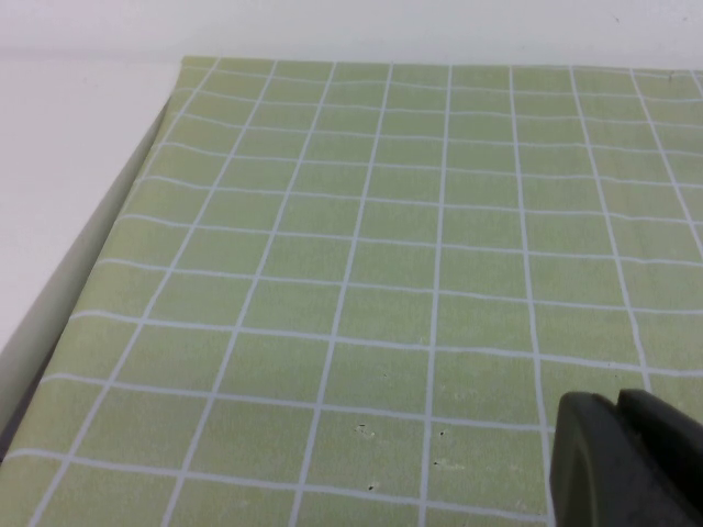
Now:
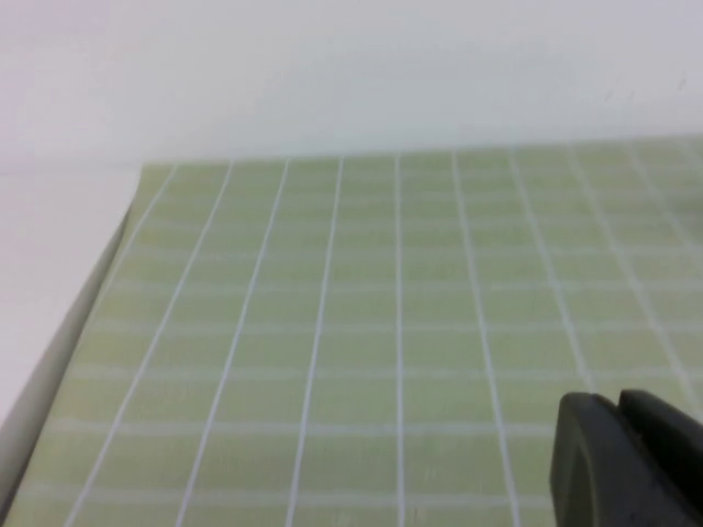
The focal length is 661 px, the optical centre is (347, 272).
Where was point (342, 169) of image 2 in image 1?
[391, 76]
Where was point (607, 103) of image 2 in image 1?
[683, 26]
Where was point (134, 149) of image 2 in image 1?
[174, 39]
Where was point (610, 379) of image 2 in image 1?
[655, 316]
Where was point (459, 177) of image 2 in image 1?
[515, 93]
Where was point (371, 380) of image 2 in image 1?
[406, 297]
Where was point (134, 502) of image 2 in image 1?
[161, 394]
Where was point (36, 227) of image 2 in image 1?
[72, 113]
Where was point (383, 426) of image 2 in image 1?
[415, 343]
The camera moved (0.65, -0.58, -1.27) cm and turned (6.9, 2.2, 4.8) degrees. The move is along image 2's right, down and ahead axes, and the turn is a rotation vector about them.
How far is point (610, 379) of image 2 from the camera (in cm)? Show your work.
Match in image 1: (655, 316)
Lens distortion: small
With the camera's turn undone = (655, 316) rotated by (-6.9, -2.2, -4.8) degrees = (634, 370)
Shift in x = 634 - 610 = 24 px
Pixels from centre = 634 - 347 = 287 px
Depth = (focal length * move right - pixels from centre * move ahead) / shift = (661 * 0.65 - 287 * (-1.27)) / 24 = (429.65 - (-364.49)) / 24 = 794.14 / 24 = 33.1 cm
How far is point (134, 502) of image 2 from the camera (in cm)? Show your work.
Match in image 1: (161, 394)
Lens distortion: small
With the camera's turn undone = (161, 394) rotated by (-6.9, -2.2, -4.8) degrees = (142, 498)
Shift in x = 142 - 134 = 8 px, too small to triangulate
Estimated depth: about 28.3 cm
